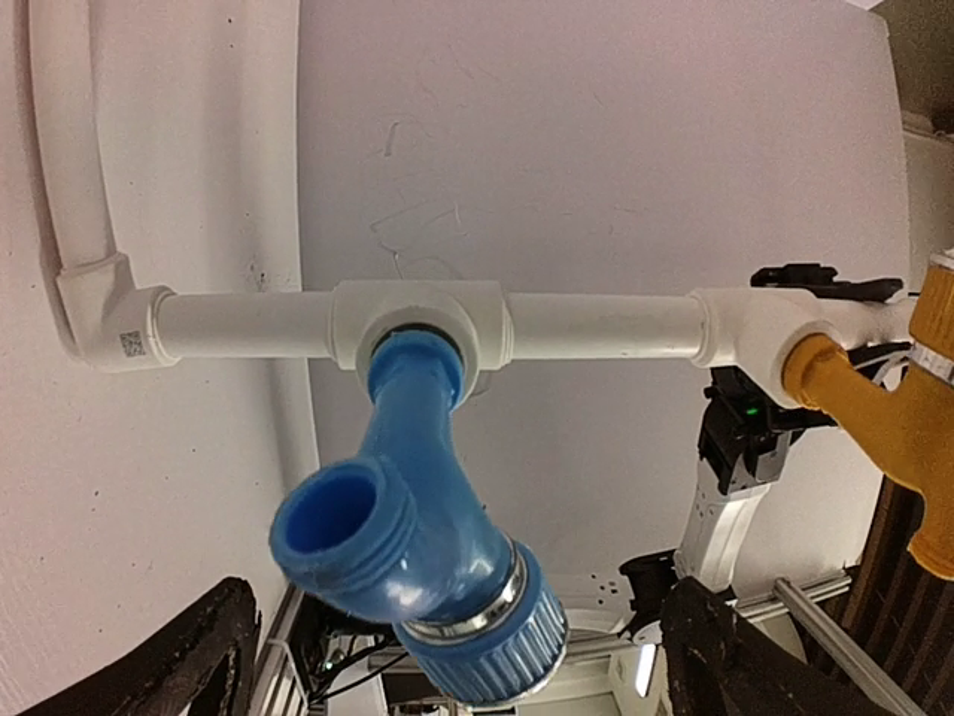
Estimate depth: the thin white frame pipe at x=558, y=327.
Answer: Roughly 18.3 centimeters from the viewpoint.
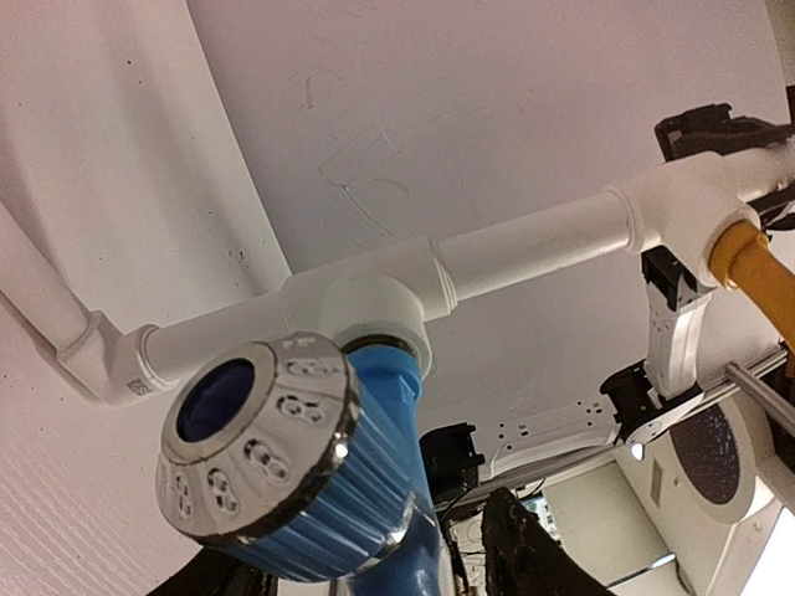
Estimate depth: the pipe at x=495, y=257.
Answer: Roughly 15.7 centimeters from the viewpoint.
